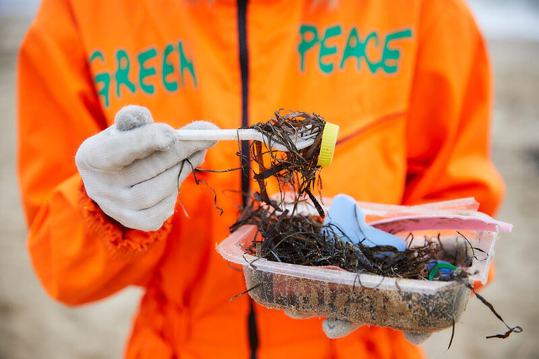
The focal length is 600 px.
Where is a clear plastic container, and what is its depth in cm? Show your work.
Location: (368, 287)
Endpoints: (247, 287), (492, 255)
Apparent size = sqrt((492 - 247)^2 + (287 - 255)^2) = 247 px
Real size ≈ 16.8 cm
Depth = focal length * real size / apparent size = 600 * 16.8 / 247 = 40.8 cm
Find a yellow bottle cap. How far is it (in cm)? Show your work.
Location: (327, 144)
Endpoints: (323, 166), (332, 123)
Apparent size = sqrt((332 - 323)^2 + (166 - 123)^2) = 44 px
Real size ≈ 3.0 cm
Depth = focal length * real size / apparent size = 600 * 3.0 / 44 = 40.9 cm
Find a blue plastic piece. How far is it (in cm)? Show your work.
Location: (357, 225)
Endpoints: (329, 207), (403, 250)
Apparent size = sqrt((403 - 329)^2 + (250 - 207)^2) = 86 px
Real size ≈ 6.5 cm
Depth = focal length * real size / apparent size = 600 * 6.5 / 86 = 45.3 cm
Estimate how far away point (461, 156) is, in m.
0.54
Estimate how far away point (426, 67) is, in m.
0.54
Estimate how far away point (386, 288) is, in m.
0.40
